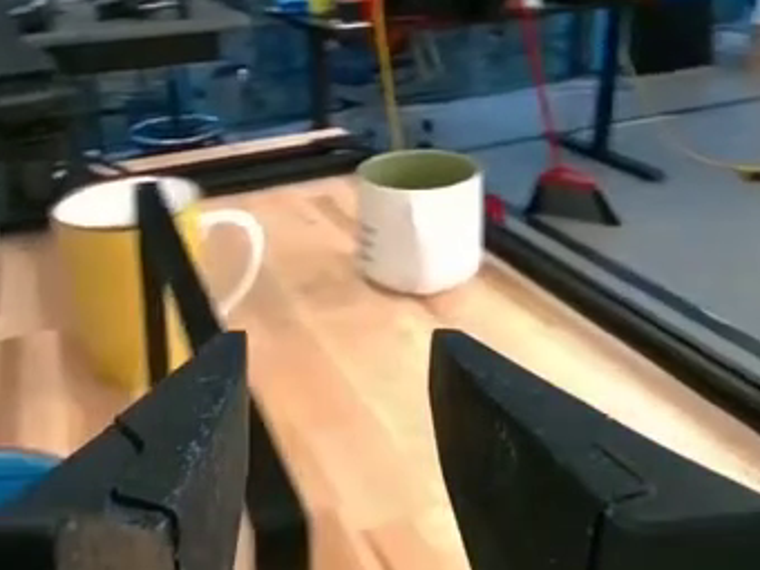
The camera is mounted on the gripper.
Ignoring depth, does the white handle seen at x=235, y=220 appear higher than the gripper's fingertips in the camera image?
Yep
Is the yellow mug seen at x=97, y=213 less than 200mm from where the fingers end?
Nope
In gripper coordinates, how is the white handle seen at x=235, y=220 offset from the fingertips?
Left by 39mm, down by 101mm, forward by 349mm
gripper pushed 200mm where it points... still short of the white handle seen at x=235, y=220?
Yep
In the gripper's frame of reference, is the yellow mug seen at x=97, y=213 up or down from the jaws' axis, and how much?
Down by 94mm
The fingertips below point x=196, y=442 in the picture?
Nope
